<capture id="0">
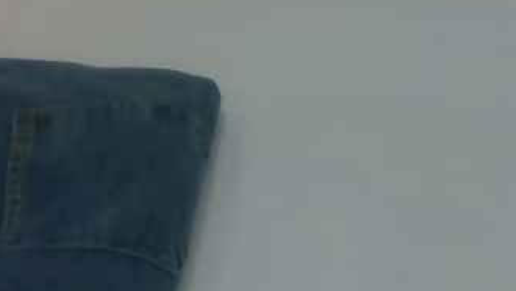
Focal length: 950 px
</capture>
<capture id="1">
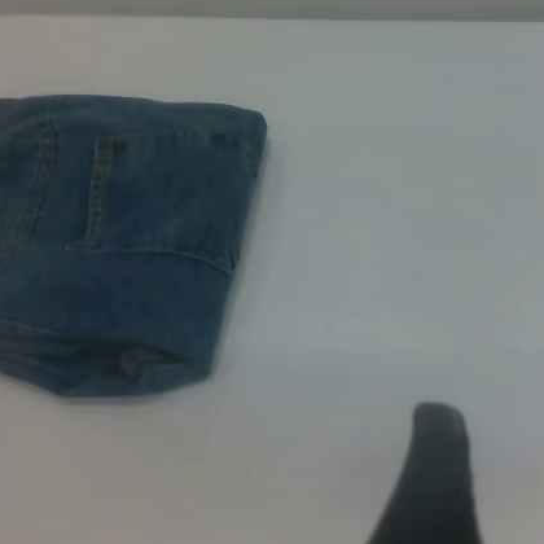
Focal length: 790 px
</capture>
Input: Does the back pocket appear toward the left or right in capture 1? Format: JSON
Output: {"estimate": "left"}
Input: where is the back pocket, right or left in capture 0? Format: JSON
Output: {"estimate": "left"}
